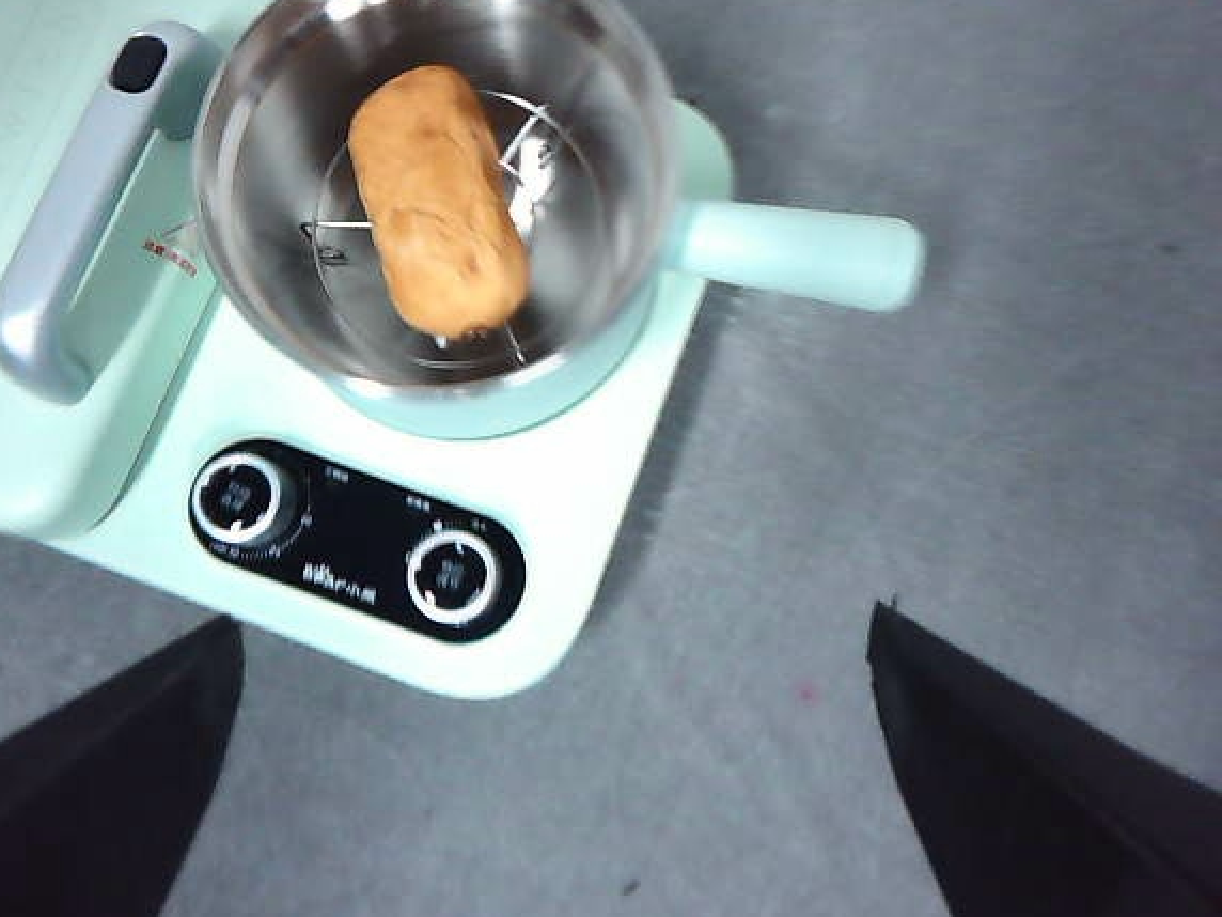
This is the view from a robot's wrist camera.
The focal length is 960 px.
Ignore everything else; how wide is the potato at <421, 144>?
=> About 44 mm.
How long do you think the potato at <421, 144> is?
=> About 86 mm.
